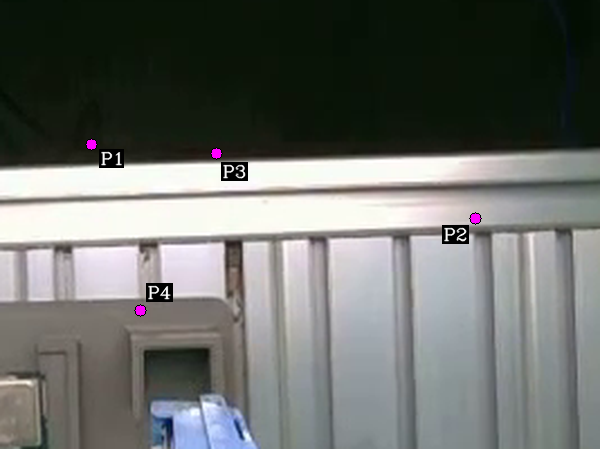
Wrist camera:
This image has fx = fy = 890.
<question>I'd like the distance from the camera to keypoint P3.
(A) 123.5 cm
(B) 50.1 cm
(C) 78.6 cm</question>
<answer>(A)</answer>
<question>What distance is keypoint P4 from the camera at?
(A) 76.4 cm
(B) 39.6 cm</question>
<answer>(B)</answer>
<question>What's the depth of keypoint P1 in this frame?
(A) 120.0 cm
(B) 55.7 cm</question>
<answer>(A)</answer>
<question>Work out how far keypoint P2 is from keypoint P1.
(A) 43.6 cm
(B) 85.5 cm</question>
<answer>(B)</answer>
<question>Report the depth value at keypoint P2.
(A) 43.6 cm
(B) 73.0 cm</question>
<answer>(A)</answer>
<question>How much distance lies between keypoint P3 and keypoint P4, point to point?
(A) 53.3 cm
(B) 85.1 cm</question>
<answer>(B)</answer>
